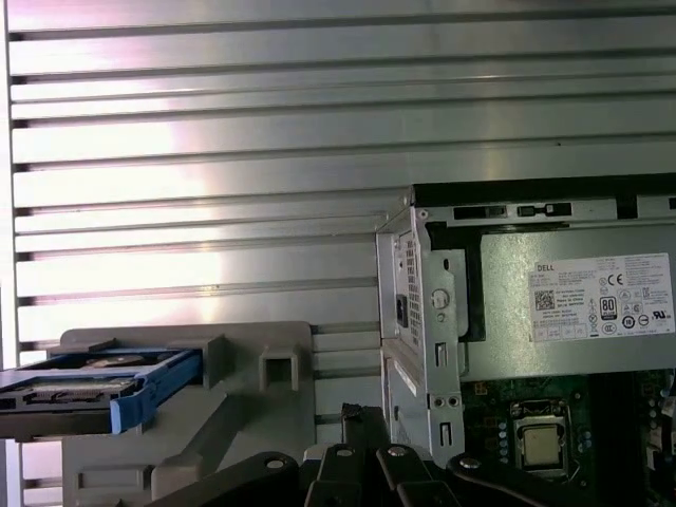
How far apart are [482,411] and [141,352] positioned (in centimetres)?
28.4

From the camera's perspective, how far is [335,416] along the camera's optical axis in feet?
1.209

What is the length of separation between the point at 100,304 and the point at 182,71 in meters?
0.222

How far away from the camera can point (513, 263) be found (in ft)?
0.711

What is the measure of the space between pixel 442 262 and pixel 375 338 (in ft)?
0.605

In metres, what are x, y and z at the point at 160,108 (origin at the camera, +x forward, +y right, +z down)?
(0.374, -0.161, -0.136)

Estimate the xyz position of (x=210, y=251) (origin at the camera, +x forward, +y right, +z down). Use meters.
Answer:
(0.371, -0.114, -0.006)

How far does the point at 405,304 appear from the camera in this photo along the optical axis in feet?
1.048

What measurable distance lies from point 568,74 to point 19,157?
0.507m

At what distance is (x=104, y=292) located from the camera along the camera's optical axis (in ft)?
1.207

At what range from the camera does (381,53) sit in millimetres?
381

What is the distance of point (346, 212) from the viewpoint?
0.375 m

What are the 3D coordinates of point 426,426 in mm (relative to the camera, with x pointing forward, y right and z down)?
(203, 43, 82)

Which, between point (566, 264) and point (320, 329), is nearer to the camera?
point (566, 264)

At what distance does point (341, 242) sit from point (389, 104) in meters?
0.134

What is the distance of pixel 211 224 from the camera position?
37.2cm

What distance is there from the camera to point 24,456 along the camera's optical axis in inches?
14.22

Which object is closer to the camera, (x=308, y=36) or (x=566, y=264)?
(x=566, y=264)

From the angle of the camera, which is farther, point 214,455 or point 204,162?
point 204,162

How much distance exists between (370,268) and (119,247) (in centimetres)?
22.4

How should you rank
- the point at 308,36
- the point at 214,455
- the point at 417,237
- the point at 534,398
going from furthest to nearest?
the point at 308,36, the point at 534,398, the point at 214,455, the point at 417,237

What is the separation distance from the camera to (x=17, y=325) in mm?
365

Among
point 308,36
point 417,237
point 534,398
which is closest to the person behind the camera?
point 417,237
